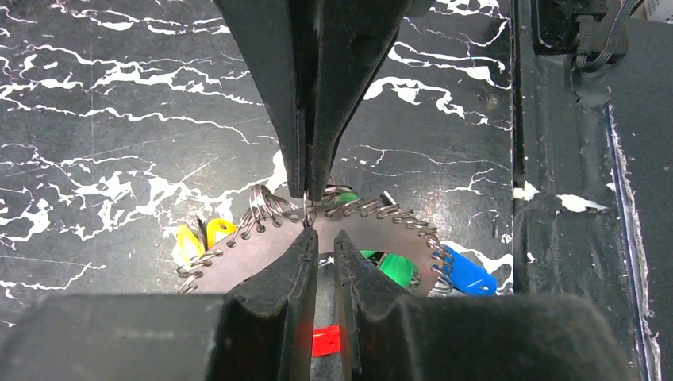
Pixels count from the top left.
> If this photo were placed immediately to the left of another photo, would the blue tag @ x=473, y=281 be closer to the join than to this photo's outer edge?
Yes.
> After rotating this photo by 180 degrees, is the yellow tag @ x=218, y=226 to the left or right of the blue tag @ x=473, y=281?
Right.
